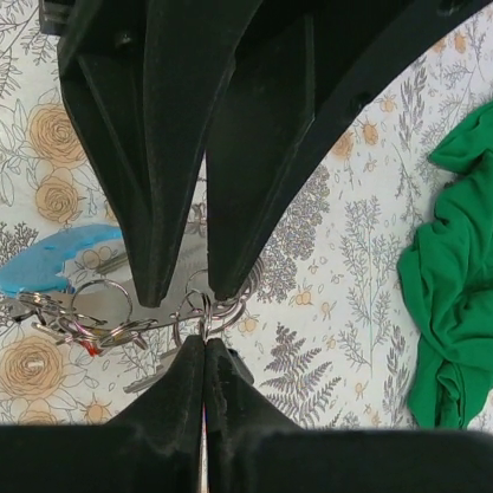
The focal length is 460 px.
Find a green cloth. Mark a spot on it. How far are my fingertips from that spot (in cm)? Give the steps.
Where the fingertips would meet: pixel (205, 347), depth ≈ 14.9 cm
Green cloth: pixel (475, 283), depth ≈ 45.0 cm
Ahead = object depth - fingertip depth = 45.0 - 14.9 = 30.1 cm
Right of the fingertips ≈ 26.3 cm
Down from the fingertips ≈ -2.4 cm
Distance = √(ahead² + right² + down²) = √(30.1² + 26.3² + (-2.4)²) = 40.0 cm
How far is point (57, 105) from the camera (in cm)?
28.4
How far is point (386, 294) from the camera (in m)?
0.44
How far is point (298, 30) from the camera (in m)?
0.12
